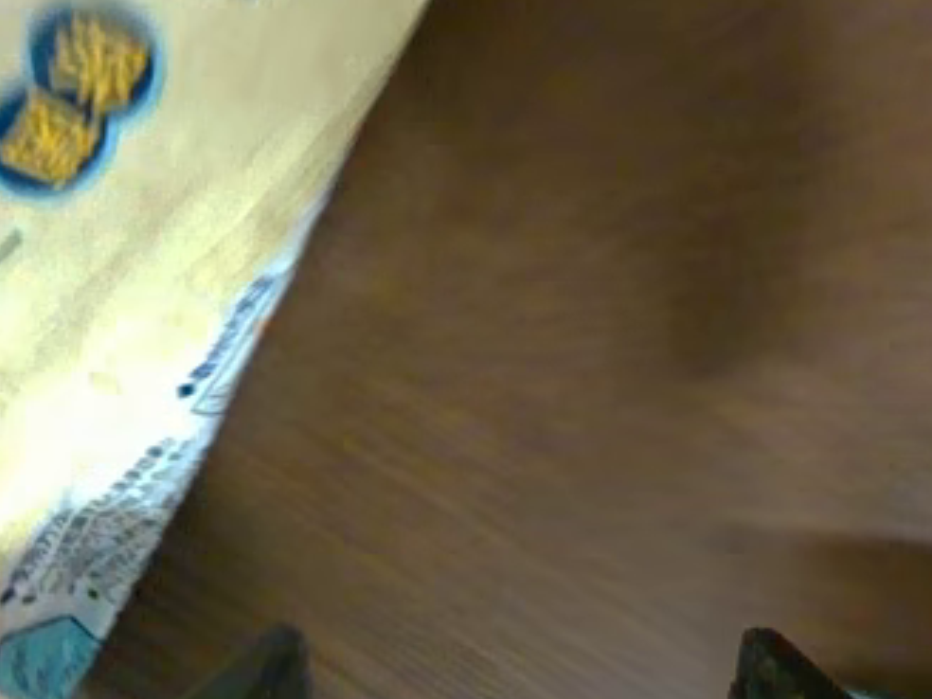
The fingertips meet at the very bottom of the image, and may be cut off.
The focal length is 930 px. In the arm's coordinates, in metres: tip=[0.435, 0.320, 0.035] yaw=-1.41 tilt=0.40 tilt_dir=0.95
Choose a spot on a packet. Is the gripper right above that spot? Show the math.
Packet: pixel (4, 95)
Going straight down, the gripper lands at: (598, 537)
Error right in the picture ~ -0.046 m
Error up in the picture ~ 0.058 m
Picture right, in the arm's axes = (cos(yaw), sin(yaw)) = (cos(-1.41), sin(-1.41)) = (0.160, -0.987)
Picture up, in the arm's axes = (-sin(yaw), cos(yaw)) = (0.987, 0.160)
Move = error right * picture right + error up * picture up = -0.046 * (0.160, -0.987) + 0.058 * (0.987, 0.160) = (0.050, 0.055) m
New position = tip + move = (0.435, 0.320) + (0.050, 0.055) = (0.485, 0.375) m
Distance to move = sqrt(0.050**2 + 0.055**2) = 0.074 m
Lined up (within 0.02 m)? 0.074 >= 0.02, so no
